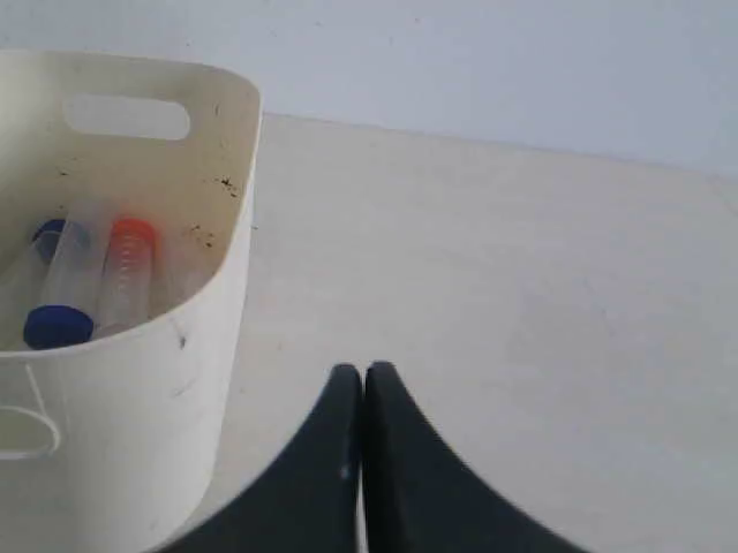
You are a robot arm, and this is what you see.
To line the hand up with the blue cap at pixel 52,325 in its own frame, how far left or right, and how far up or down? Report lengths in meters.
left: 0.181 meters, then down: 0.085 meters

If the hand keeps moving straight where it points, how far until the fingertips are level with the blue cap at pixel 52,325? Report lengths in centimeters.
approx. 20.0 centimeters

